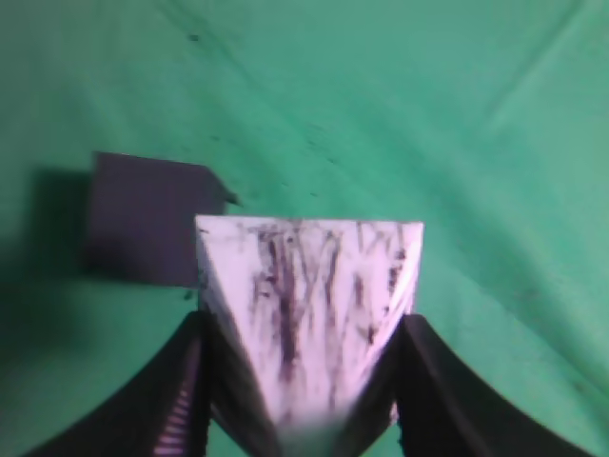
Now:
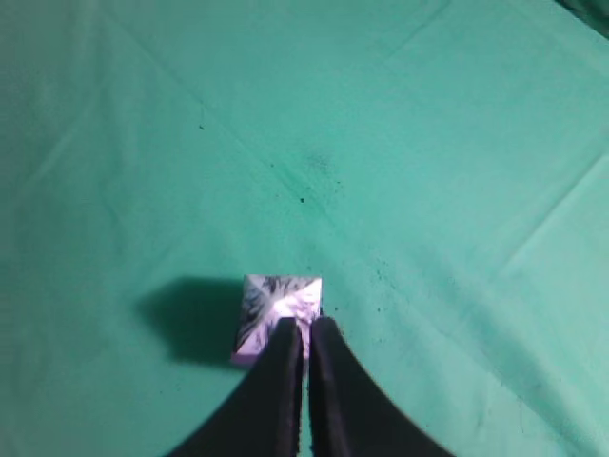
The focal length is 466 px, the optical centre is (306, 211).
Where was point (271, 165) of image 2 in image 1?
out of view
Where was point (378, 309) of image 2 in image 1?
[309, 194]
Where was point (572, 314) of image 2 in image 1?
[583, 191]
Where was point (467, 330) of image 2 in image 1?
[436, 218]
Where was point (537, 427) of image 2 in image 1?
[528, 346]
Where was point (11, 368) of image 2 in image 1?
out of view
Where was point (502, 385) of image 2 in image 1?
[482, 290]
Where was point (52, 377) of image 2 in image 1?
out of view
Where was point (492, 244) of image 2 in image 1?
[476, 95]
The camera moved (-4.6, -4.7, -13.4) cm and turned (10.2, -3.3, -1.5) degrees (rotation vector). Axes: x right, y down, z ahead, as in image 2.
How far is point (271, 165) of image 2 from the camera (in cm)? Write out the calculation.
Same point in image 1: out of view, so can't triangulate
Depth by eye ≈ 46.5 cm
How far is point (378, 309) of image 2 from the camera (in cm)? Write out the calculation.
Same point in image 1: (309, 194)
Lens distortion: small
With the camera's turn undone = (309, 194) rotated by (-10.2, 3.3, 1.5) degrees = (335, 278)
Shift in x = 335 - 378 = -43 px
Pixels from centre = 335 - 306 = 29 px
Depth = (focal length × move right - pixels from centre × move ahead) / shift = (466 × (-4.6) - 29 × (-13.4)) / (-43) = (-2143.6 - (-388.6)) / (-43) = -1755 / (-43) = 40.8 cm
